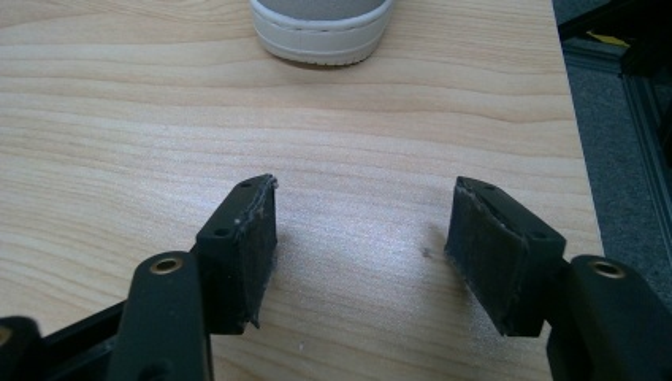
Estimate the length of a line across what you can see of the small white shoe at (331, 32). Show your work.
Actual size ≈ 5.1 cm
Edges: (257, 32), (382, 32)
Apparent size = 382 - 257 = 125 px
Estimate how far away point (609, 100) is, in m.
1.006
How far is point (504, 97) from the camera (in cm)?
14.0
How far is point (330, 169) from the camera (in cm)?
12.2
